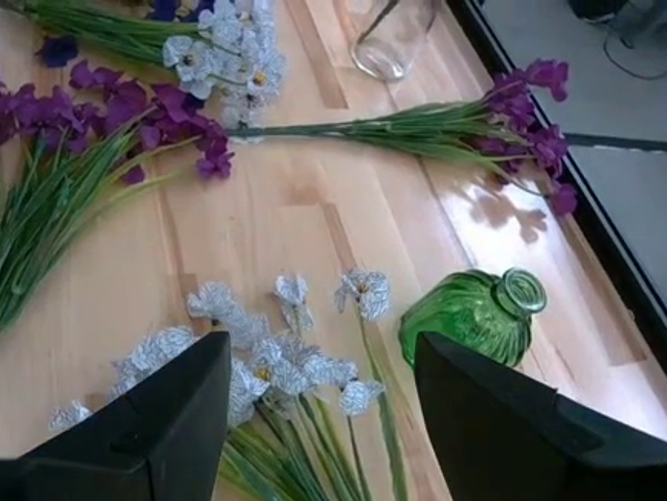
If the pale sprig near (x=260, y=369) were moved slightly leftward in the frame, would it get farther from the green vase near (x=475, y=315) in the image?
yes
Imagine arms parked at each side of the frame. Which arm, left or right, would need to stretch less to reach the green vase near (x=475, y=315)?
right
